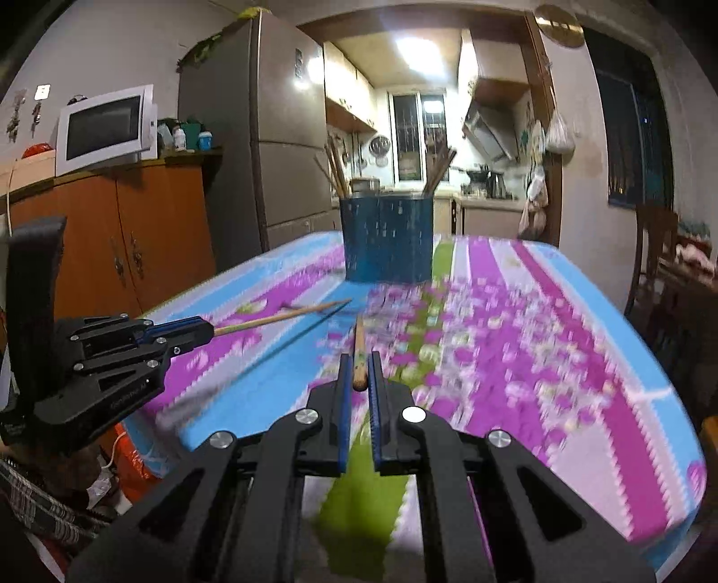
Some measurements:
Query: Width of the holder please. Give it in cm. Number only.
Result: 14.4
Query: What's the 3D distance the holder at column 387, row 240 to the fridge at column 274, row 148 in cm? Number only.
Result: 86.1
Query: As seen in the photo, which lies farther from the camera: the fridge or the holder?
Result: fridge
